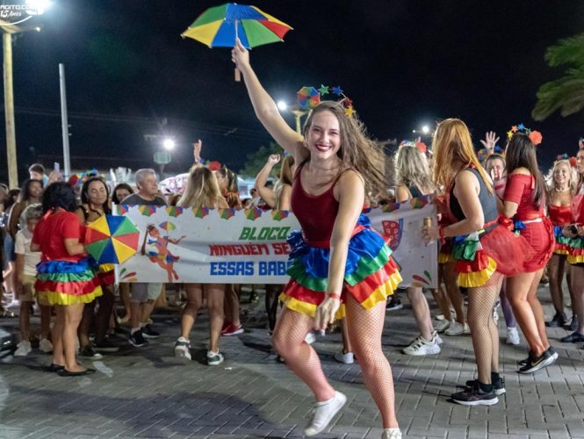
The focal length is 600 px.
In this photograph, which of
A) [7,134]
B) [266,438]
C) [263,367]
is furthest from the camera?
[7,134]

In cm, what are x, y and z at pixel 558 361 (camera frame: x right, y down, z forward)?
(249, 133, 554)

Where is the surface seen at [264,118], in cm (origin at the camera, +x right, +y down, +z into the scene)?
(-18, -68, 397)

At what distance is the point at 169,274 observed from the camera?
6507 mm

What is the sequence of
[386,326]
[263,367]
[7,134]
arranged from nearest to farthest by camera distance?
[263,367] → [386,326] → [7,134]

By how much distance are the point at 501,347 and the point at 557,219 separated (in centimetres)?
175

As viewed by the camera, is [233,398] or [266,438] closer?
[266,438]

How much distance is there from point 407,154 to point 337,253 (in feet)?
11.0

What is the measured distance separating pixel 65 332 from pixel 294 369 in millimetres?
2943

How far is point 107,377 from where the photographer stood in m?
5.55

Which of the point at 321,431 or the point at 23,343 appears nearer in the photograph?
the point at 321,431

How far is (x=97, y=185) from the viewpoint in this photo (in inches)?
267

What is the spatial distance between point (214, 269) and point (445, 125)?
3.05 meters

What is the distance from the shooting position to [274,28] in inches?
187

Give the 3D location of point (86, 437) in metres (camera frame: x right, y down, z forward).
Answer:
(-1.38, 1.47, 4.01)

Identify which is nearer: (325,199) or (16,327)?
(325,199)

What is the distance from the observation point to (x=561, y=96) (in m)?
25.7

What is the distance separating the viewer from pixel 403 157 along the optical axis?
6.32 meters

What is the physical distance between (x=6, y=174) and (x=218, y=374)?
3925 cm

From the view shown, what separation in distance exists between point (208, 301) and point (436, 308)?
4.03m

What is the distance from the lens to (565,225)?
6.51 m

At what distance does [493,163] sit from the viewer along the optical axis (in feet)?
23.9

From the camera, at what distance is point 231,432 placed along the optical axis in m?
4.03
